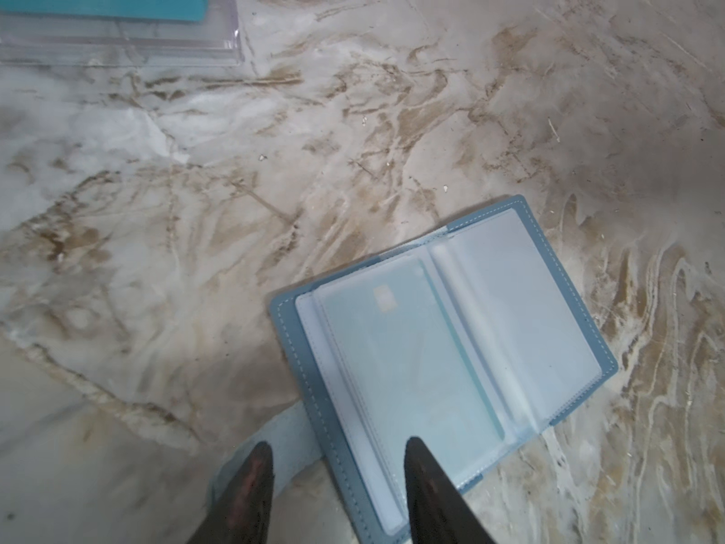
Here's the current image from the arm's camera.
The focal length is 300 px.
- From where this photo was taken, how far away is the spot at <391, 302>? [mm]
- ~140 mm
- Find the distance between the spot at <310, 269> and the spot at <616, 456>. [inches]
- ~7.2 in
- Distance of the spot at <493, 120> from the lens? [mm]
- ~213 mm
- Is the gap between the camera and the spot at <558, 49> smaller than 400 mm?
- Yes
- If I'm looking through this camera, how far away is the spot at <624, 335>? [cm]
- ~19.4 cm
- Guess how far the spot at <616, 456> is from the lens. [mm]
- ~166 mm
